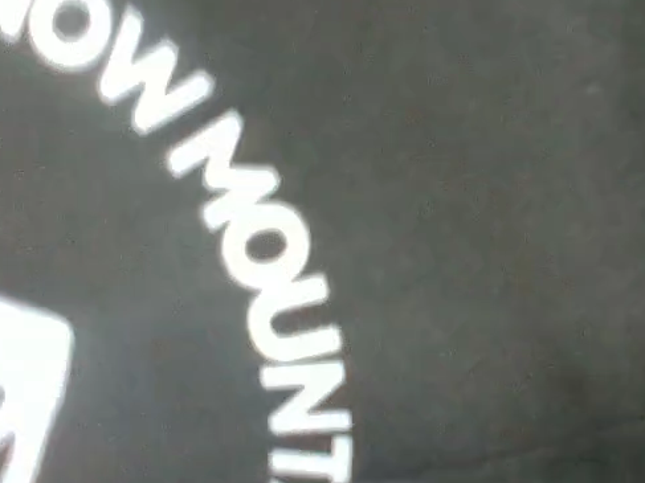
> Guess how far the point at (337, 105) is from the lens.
I'd estimate 5.0 inches.
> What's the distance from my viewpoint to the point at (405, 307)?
4.9 inches or so.
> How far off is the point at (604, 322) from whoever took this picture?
Somewhere near 4.6 inches.
